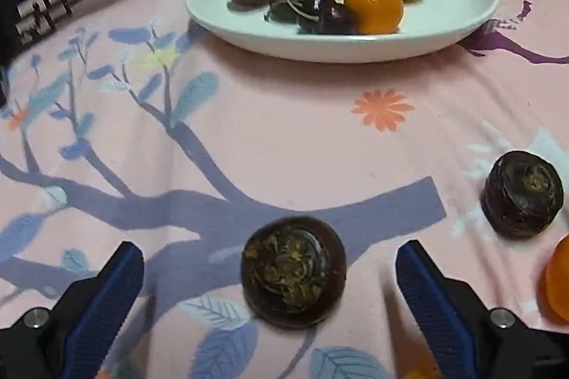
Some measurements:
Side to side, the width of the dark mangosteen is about 4 cm.
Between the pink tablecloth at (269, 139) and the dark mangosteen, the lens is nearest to the dark mangosteen.
